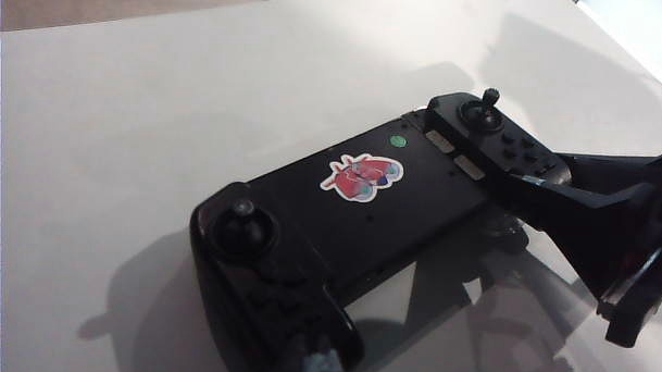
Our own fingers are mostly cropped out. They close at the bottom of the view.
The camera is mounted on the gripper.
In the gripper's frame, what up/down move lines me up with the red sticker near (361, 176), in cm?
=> down 6.6
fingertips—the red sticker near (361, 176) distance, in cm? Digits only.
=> 18.7
